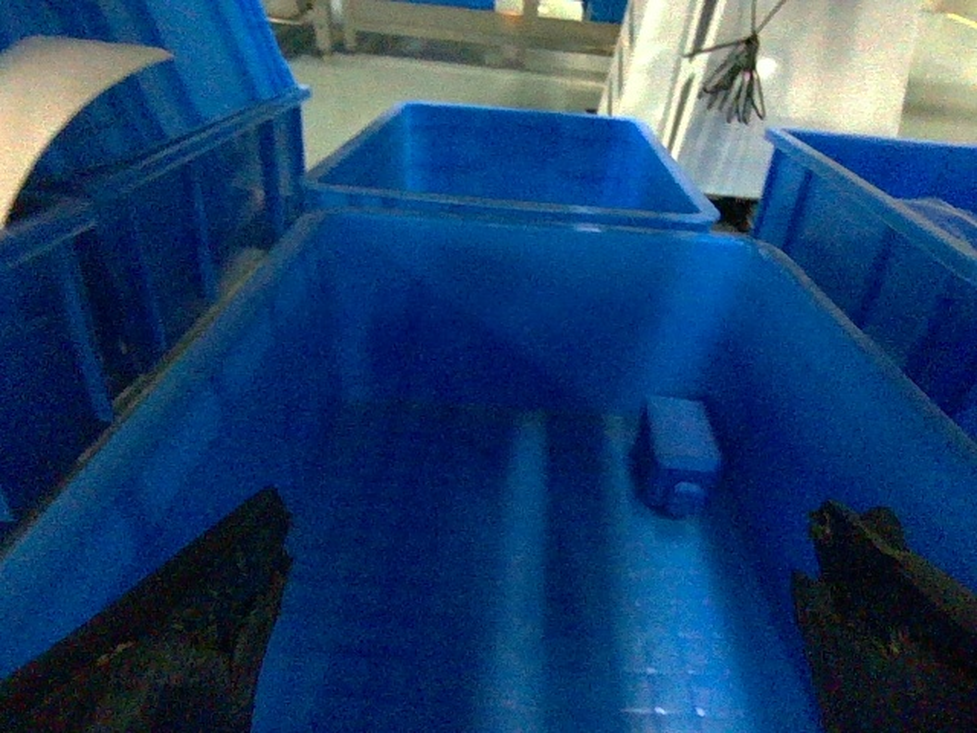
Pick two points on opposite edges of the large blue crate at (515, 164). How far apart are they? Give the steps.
True span ≈ 32.1 cm
Opposite edges: (336, 152), (687, 177)
Apparent span = √((687 − 336)² + (177 − 152)²) = 352 px
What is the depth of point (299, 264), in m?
0.356
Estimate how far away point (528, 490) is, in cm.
42.6
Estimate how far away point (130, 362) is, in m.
0.472
